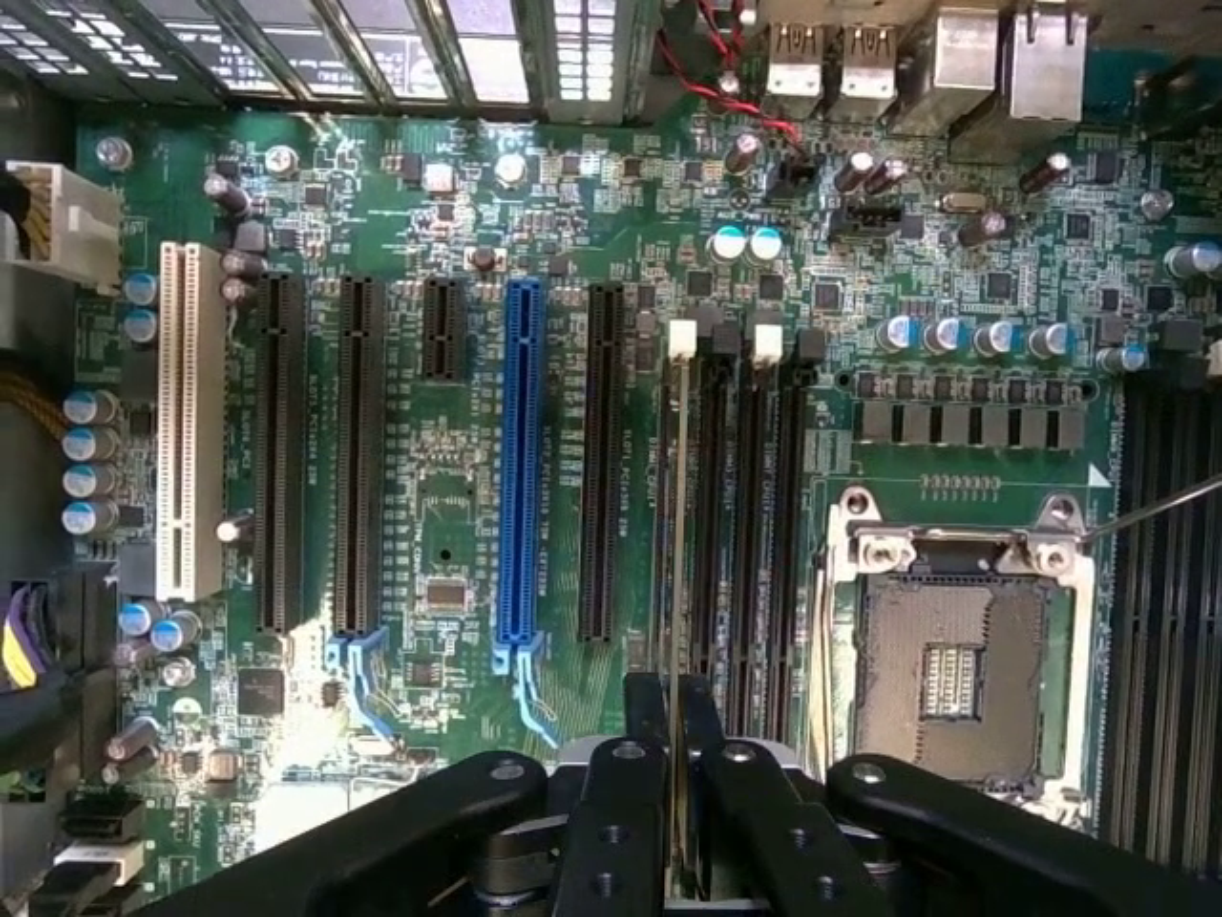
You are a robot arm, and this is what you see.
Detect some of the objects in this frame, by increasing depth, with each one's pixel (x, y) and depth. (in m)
1. white power connector: [71, 228], 0.169 m
2. green motherboard: [961, 318], 0.197 m

